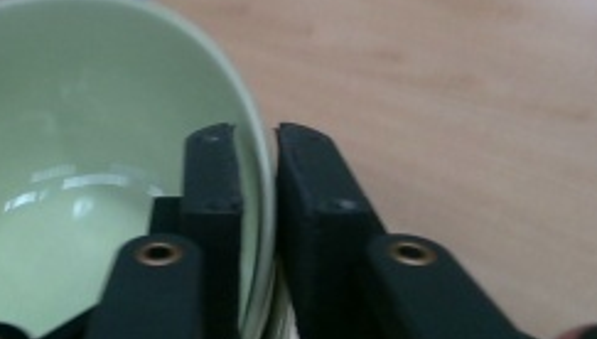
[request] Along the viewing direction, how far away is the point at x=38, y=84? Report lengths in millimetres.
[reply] around 143 millimetres
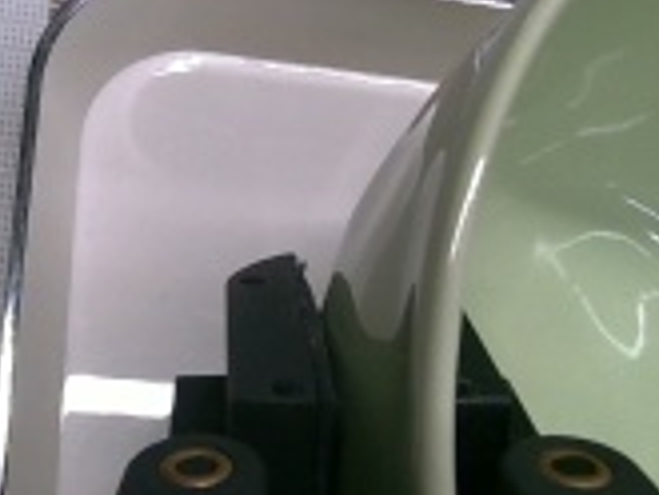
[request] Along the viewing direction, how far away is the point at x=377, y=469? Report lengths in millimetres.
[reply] around 77 millimetres
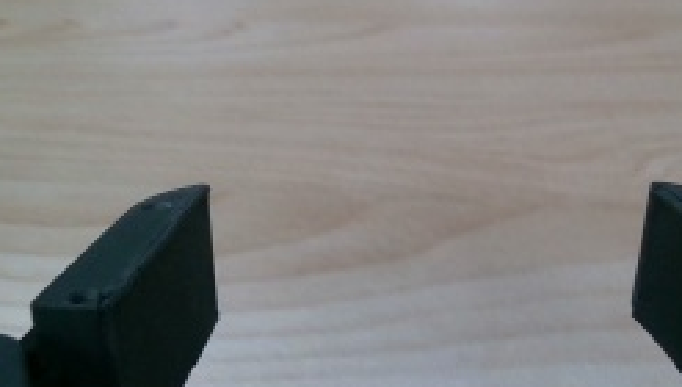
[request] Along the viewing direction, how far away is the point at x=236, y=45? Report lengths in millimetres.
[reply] around 269 millimetres
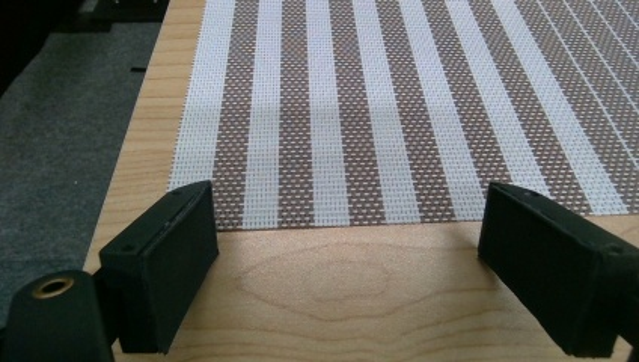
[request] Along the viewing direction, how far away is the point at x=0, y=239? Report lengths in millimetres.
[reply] around 775 millimetres
